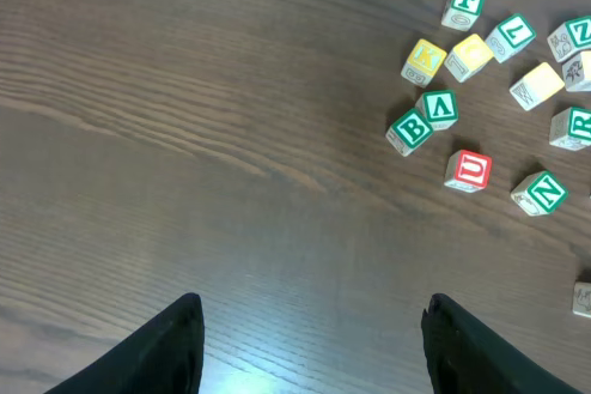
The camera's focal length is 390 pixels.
How far do I need to slide sideways to line up with the block at <540, 84>, in centimeters? Answer in JSON. Count right as positive. -> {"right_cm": 22.1}
How far must I push the gripper forward so the fingertips line up with the block at <540, 84>, in centimeters? Answer in JSON. -> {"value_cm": 30.4}
